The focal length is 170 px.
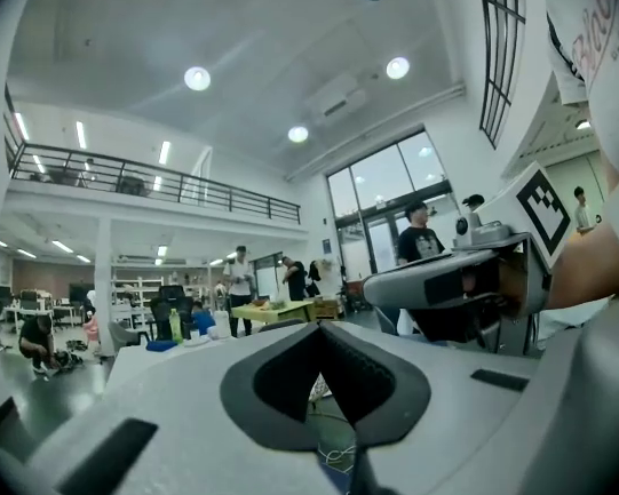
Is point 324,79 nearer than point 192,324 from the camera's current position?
No

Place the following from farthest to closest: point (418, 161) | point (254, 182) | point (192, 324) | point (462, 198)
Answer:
point (254, 182), point (418, 161), point (462, 198), point (192, 324)

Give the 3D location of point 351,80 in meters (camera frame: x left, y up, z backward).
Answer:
(-0.991, 3.982, -3.035)

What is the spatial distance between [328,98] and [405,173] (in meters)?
2.80

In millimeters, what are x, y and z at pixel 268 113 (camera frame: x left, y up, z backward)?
(1140, 3600, -3874)

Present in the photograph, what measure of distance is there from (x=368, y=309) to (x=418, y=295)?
4629 mm

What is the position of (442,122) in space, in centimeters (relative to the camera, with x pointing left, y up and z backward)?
(-342.5, 318.9, -314.4)

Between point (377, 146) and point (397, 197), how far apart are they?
1.65m

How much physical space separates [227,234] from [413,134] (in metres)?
5.75

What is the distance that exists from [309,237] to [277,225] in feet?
4.34

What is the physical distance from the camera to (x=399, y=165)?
4.21m

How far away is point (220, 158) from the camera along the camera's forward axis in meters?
4.27

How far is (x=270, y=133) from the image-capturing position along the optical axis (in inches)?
175.94

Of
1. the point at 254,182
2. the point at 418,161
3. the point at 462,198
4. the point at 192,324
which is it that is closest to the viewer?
the point at 192,324

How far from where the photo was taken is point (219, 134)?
159.87 inches

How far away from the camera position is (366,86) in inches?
127.47

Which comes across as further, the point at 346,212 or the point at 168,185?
the point at 346,212

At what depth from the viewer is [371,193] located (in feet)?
15.64

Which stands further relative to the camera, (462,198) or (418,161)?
(418,161)

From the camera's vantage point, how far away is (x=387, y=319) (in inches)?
42.62

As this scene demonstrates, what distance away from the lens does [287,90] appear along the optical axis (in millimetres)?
3329

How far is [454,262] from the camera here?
96mm

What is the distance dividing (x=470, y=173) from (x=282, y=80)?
4.94 metres
